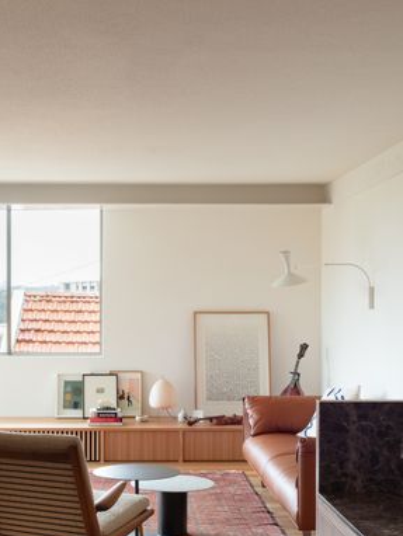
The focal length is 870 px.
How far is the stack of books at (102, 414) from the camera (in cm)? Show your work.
Edge pixels: (87, 417), (122, 416)
Physical span ≈ 31.9 cm
Span in pixels = sqrt((122 - 87)^2 + (417 - 416)^2) = 35 px
Distance = focal length * physical span / span in pixels = 870 * 31.9 / 35 = 792.9 cm
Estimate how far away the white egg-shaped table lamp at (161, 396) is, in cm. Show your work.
Edge pixels: (161, 378), (161, 414)
Physical span ≈ 33.1 cm
Span in pixels = 414 - 378 = 36 px
Distance = focal length * physical span / span in pixels = 870 * 33.1 / 36 = 799.9 cm
